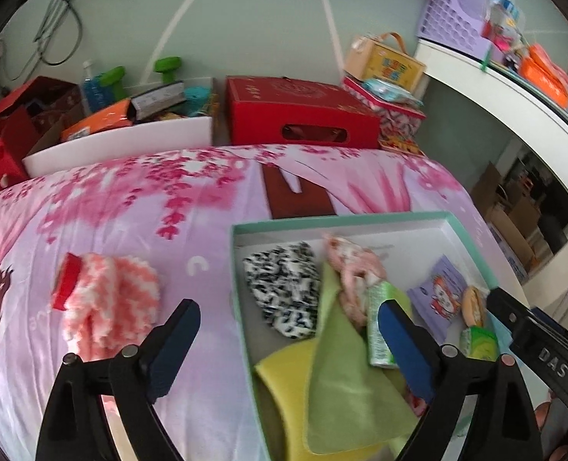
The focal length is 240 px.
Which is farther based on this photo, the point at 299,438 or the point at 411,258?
the point at 411,258

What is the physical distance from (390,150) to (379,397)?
0.569m

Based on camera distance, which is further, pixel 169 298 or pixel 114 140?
pixel 114 140

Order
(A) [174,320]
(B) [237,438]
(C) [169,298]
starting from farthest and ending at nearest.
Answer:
(C) [169,298], (B) [237,438], (A) [174,320]

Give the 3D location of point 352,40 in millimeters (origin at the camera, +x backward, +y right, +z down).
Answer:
(-505, 197, -558)

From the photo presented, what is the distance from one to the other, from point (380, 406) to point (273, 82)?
24.69 inches

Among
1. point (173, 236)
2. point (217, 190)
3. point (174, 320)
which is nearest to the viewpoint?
point (174, 320)

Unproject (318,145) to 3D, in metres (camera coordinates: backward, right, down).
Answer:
(-0.458, 0.070, -0.174)

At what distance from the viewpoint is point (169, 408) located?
4.67 inches

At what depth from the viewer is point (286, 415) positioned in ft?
0.360

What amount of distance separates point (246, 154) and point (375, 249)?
22.0 cm

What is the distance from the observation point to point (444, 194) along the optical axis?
355 millimetres

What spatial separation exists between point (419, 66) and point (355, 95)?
0.239 m

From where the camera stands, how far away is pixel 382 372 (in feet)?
0.447

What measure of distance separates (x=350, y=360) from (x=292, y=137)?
1.323 ft

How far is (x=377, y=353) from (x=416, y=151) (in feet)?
1.910

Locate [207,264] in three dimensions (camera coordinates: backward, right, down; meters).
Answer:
(-0.206, -0.070, 0.030)

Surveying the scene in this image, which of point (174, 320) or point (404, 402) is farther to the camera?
point (404, 402)

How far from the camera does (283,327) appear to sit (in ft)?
0.517

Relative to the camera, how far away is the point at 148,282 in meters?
0.168

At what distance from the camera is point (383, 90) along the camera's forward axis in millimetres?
465

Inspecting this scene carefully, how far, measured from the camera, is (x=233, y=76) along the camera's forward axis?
1.693 ft

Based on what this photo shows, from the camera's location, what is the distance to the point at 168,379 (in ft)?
0.220
